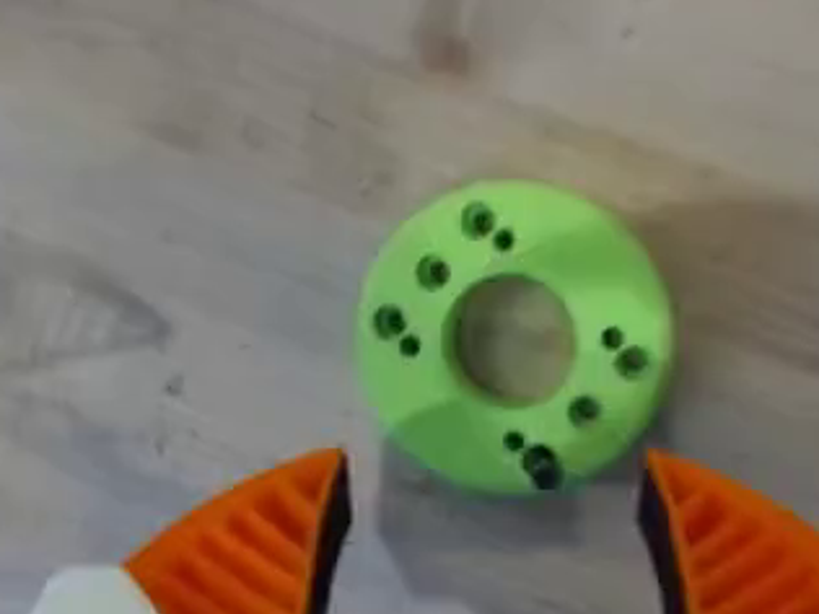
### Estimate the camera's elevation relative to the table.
280 millimetres

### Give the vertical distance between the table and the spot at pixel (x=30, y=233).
0 millimetres

